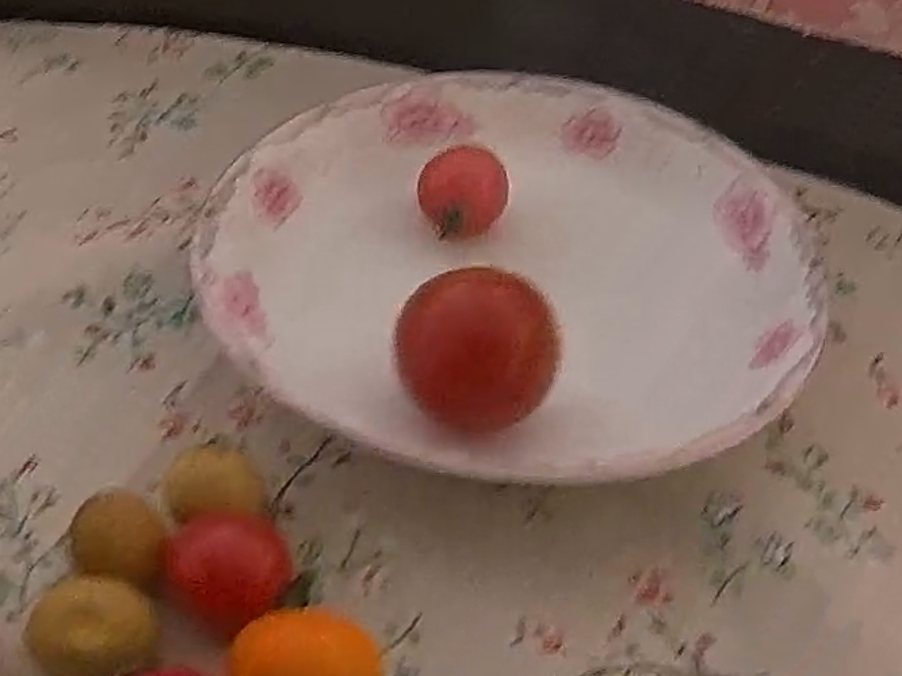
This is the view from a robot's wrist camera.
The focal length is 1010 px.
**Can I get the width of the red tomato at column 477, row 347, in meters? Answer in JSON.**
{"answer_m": 0.041}

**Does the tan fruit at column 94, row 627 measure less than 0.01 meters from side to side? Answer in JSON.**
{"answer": false}

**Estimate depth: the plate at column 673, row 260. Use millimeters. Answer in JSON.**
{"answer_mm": 303}

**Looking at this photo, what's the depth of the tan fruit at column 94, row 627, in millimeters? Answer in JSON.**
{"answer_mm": 212}

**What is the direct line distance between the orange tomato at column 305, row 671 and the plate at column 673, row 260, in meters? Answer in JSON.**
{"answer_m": 0.185}

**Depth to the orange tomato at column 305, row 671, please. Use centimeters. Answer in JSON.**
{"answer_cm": 20.1}

